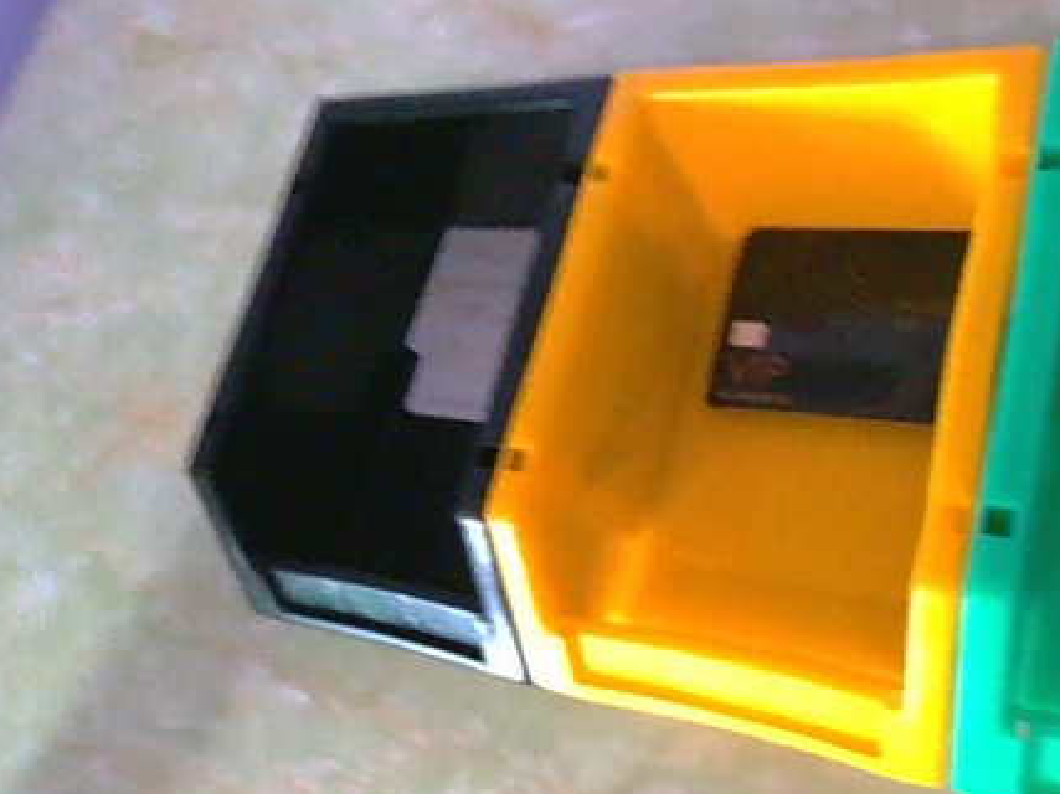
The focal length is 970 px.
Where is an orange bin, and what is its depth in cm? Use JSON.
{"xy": [748, 571], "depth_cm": 30.2}
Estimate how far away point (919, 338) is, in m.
0.30
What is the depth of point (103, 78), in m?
0.56
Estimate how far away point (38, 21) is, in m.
0.68
